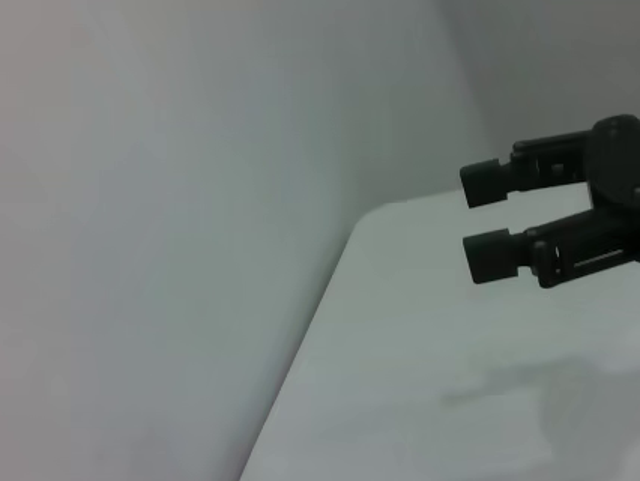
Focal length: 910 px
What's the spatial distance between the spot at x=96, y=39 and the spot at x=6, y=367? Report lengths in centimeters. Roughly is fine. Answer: The distance is about 16cm.
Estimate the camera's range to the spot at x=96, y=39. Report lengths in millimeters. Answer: 420mm.
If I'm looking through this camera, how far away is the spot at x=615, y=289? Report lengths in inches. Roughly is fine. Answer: 19in or so.
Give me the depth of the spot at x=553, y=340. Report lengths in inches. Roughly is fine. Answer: It's about 18in away.
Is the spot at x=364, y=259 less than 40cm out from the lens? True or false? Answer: False.
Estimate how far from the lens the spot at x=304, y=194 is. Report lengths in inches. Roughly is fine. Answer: It's roughly 23in from the lens.
